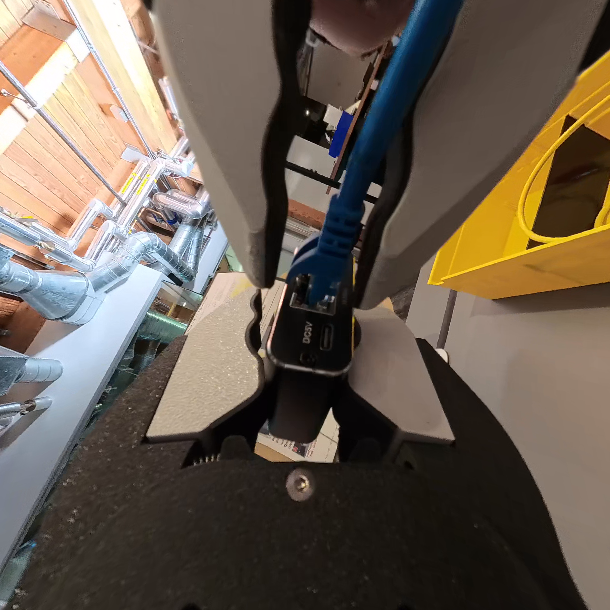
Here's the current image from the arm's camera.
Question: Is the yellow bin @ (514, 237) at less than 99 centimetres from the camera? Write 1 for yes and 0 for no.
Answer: 1

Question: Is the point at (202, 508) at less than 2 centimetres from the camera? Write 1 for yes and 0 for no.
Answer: 0

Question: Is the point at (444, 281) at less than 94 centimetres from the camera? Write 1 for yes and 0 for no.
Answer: 1

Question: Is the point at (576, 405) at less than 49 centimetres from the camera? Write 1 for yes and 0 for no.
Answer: 1

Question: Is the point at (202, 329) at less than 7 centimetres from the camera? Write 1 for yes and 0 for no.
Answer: 0

